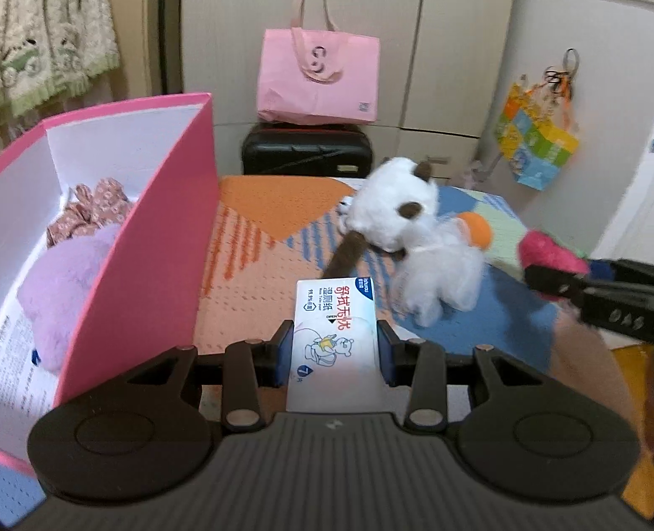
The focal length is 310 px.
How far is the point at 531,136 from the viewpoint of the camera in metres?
0.62

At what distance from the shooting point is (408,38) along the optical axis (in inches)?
28.94

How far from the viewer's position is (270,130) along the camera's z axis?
769 mm

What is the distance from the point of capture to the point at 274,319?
205 mm

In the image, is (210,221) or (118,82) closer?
(210,221)

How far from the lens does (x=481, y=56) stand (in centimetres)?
77.9

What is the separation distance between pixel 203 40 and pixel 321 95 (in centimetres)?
39.1

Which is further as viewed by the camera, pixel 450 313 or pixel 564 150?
pixel 564 150

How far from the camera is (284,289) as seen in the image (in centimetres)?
22.6

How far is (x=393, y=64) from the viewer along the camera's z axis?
793 millimetres

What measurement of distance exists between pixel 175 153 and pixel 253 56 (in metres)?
0.79

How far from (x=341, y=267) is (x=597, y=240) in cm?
69.9

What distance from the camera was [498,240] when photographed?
297 mm

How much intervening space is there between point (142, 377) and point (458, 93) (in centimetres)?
112.6

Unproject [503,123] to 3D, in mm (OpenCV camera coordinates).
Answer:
(524, -418, 751)

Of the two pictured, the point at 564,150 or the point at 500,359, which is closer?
the point at 500,359

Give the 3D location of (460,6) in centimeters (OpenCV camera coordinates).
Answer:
(41.5, -80.1, 65.1)

